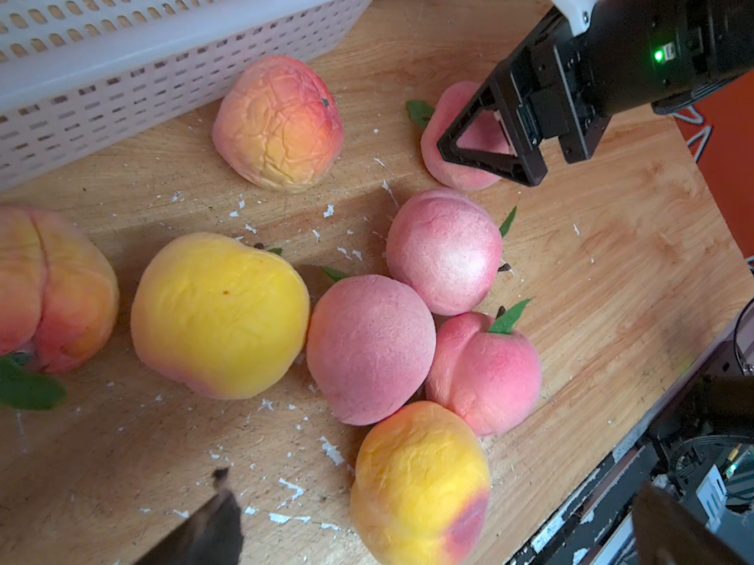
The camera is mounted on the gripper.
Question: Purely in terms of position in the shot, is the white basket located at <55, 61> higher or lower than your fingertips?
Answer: The white basket located at <55, 61> is higher in the shot.

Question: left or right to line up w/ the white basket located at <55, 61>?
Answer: From the hand's current position, the white basket is to the left.

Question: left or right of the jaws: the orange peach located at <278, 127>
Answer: From the hand's current position, the orange peach located at <278, 127> is to the left.

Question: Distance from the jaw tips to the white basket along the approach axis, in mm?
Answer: Counting only the direction the gripper points, the white basket is ahead of the jaw tips by 86 millimetres.

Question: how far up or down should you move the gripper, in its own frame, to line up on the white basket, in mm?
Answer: In gripper coordinates, the vertical delta from the gripper's pointing axis to the white basket is 97 millimetres up.

